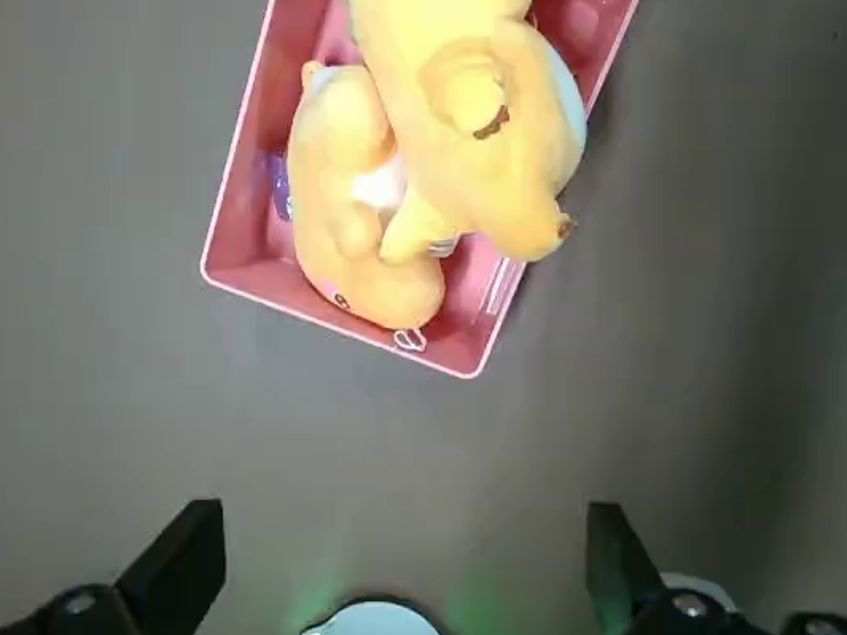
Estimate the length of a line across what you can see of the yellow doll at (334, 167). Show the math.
Physical span ≈ 21.4 cm
Edge pixels: (302, 77), (392, 329)
Span in the image = √((392 - 302)² + (329 - 77)²) = 268 px
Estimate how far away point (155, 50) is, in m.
0.536
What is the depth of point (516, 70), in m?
0.356
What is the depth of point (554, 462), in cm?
62.2
